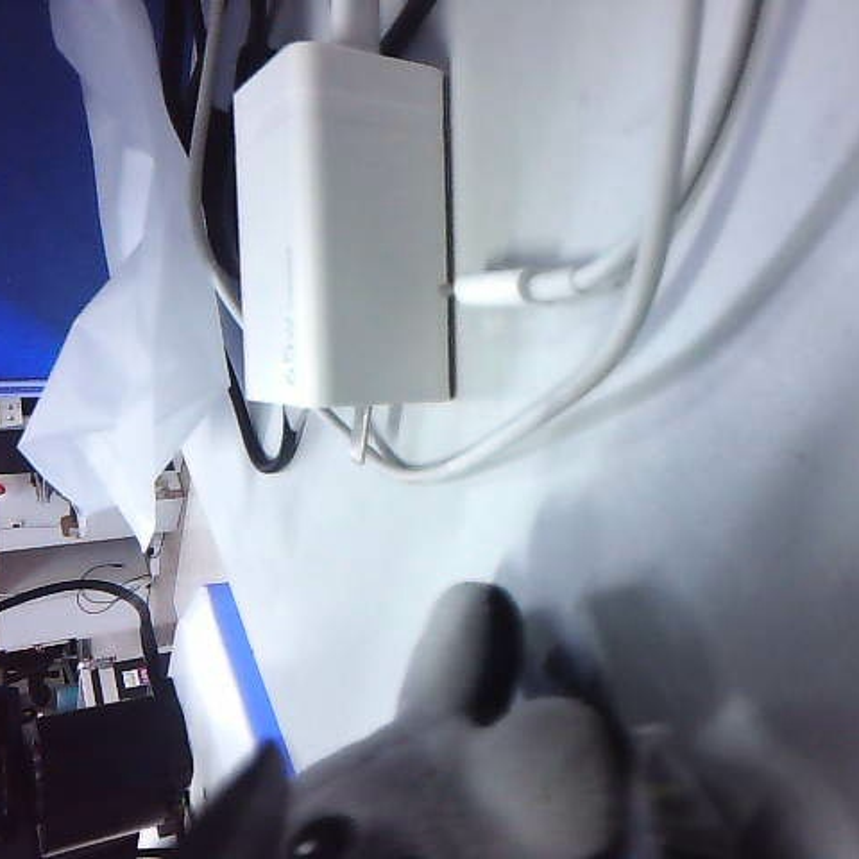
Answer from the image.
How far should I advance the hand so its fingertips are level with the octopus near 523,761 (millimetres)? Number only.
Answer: 7
